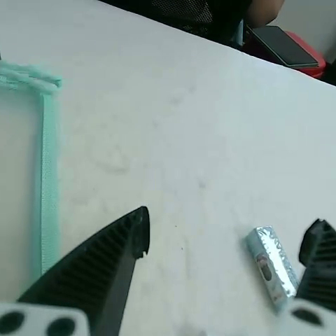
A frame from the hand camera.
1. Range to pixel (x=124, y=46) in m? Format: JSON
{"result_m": 0.341}
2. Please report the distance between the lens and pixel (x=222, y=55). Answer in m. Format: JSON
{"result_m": 0.386}
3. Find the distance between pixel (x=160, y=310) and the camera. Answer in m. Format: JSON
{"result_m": 0.192}
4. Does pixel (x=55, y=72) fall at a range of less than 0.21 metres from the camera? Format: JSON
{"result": false}
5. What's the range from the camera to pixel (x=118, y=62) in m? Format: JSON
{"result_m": 0.322}
